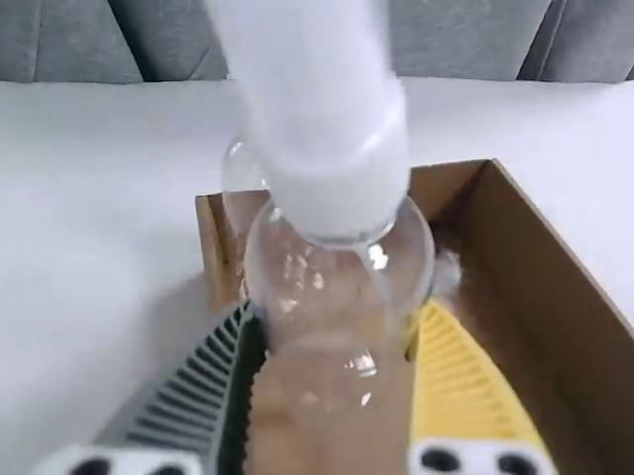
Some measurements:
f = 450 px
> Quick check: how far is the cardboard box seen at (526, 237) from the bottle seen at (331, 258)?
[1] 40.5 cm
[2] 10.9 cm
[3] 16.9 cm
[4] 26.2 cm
3
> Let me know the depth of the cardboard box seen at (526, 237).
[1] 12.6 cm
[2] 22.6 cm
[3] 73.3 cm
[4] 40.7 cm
2
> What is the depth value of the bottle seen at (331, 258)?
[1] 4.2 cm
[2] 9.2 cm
2
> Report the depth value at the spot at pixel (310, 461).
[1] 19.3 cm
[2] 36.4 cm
1
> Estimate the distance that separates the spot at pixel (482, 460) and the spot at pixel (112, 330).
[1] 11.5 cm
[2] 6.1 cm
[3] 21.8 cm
3
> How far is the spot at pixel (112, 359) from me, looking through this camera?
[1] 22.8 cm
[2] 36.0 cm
1
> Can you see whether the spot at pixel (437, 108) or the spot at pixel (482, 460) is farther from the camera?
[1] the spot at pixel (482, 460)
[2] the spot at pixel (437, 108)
2
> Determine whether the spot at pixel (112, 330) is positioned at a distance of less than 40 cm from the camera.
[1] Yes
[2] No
1
